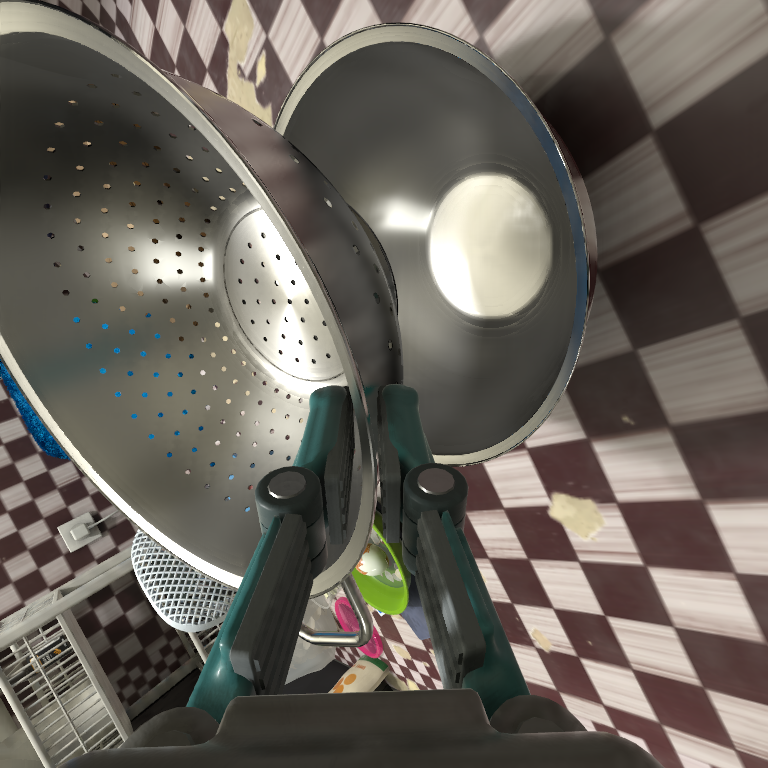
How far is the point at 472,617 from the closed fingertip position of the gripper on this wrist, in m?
0.069

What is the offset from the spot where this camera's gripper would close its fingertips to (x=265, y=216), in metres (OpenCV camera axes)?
(-0.059, -0.109, 0.103)

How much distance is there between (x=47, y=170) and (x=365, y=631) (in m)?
0.251

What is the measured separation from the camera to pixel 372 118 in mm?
305

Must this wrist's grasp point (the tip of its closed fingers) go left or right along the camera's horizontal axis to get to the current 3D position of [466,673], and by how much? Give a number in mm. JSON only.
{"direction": "right", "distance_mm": 19}

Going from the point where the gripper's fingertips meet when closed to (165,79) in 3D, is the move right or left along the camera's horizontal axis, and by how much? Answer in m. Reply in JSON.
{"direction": "left", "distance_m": 0.044}

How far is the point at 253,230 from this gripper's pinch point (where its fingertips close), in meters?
0.168

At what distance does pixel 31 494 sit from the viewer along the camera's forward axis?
1.247m

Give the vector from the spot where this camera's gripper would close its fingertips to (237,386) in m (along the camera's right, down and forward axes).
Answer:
(-0.093, -0.016, 0.160)

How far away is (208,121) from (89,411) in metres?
0.228

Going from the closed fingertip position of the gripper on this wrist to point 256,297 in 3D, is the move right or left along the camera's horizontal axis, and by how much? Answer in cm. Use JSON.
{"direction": "left", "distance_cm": 7.3}

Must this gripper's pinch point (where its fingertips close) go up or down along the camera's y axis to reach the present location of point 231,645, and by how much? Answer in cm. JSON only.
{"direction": "down", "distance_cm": 2.4}

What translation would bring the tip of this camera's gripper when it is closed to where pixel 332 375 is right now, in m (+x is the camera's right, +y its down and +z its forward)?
(-0.026, -0.023, 0.134)

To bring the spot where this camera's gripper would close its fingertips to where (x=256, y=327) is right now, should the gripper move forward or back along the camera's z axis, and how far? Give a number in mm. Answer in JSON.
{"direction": "forward", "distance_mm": 148}

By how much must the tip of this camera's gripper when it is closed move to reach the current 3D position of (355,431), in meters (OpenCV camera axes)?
(-0.010, 0.009, 0.109)

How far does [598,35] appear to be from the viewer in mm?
253

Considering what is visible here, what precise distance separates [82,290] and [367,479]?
0.224m

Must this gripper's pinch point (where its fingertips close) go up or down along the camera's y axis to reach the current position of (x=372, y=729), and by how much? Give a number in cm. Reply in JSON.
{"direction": "down", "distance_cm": 2.2}

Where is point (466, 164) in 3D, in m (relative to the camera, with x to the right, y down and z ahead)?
(0.062, -0.166, 0.329)

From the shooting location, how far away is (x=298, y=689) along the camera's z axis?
0.996 meters
